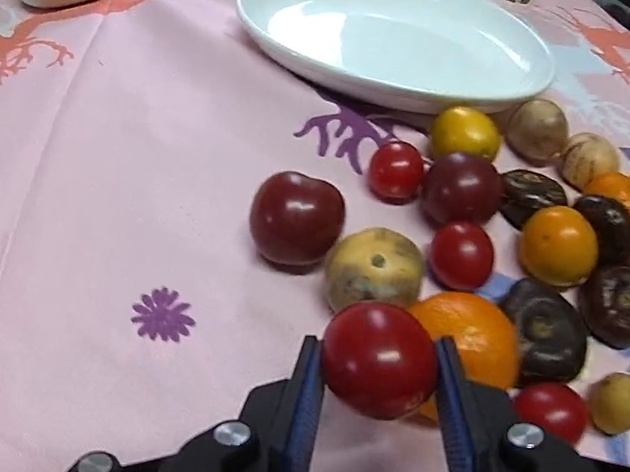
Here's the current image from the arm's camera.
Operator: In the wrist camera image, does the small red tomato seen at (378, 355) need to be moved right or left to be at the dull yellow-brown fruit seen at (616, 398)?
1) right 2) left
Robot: 1
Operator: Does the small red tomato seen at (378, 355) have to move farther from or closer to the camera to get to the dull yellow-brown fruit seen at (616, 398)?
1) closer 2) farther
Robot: 2
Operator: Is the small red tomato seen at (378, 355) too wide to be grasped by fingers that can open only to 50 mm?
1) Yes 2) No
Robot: 2
